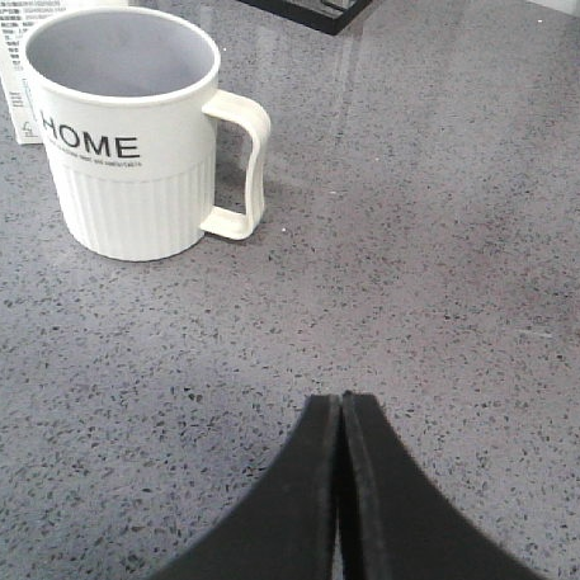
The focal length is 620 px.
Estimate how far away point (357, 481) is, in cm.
8.4
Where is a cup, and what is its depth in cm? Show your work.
Pixel: (130, 102)
Opposite edges: (45, 151), (255, 101)
Size in pixels = √((255 − 45)² + (151 − 101)²) = 216 px
Real size ≈ 9.4 cm
Depth = focal length × real size ÷ size in pixels = 620 × 9.4 ÷ 216 = 27.0 cm
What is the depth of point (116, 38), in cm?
30.5
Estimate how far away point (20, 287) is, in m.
0.295
